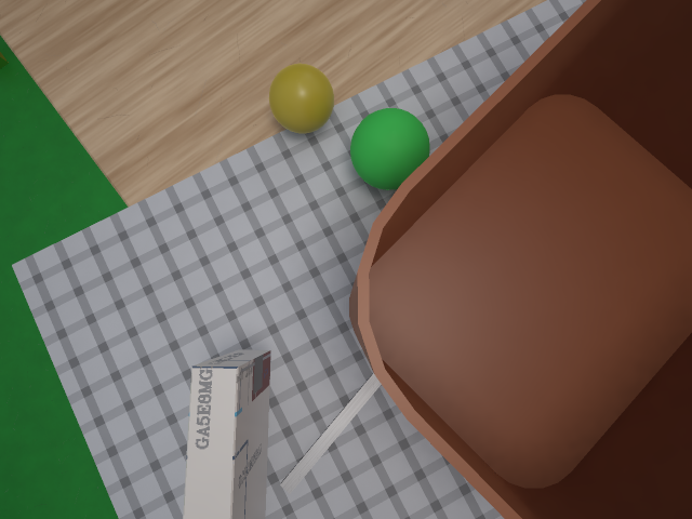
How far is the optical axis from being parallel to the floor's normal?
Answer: 8 degrees
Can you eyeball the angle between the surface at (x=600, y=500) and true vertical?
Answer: 0 degrees
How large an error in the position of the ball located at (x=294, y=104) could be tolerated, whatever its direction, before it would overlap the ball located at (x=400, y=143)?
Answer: 2.4 centimetres
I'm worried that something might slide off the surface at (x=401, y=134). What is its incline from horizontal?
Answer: 10 degrees
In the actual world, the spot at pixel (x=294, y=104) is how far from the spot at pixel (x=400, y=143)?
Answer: 7.9 centimetres
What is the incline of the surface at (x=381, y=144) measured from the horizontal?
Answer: 23 degrees
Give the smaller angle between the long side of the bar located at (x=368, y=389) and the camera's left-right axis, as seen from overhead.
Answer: 49 degrees
